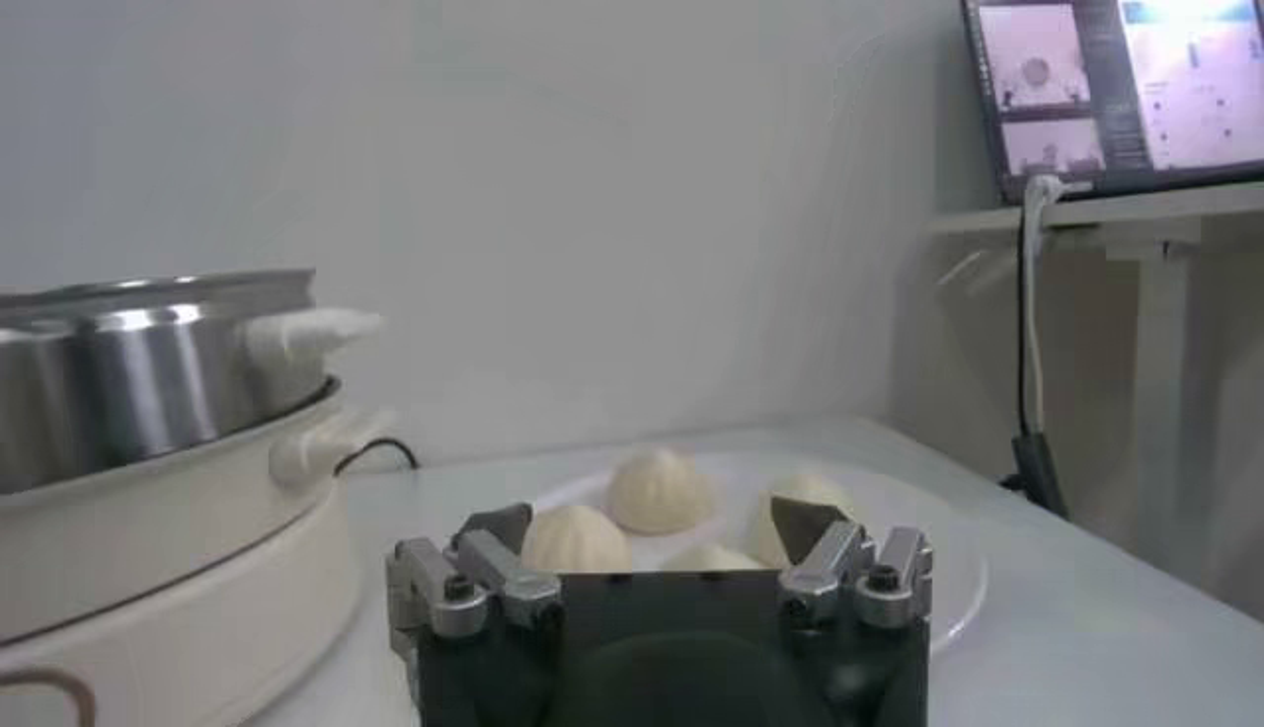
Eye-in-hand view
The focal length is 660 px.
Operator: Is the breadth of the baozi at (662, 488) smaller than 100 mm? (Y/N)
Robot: Y
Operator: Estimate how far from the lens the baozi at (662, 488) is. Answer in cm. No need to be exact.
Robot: 51 cm, roughly.
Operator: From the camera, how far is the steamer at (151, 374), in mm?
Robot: Maybe 291 mm.
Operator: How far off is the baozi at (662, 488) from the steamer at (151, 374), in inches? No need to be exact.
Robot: My estimate is 13 in.
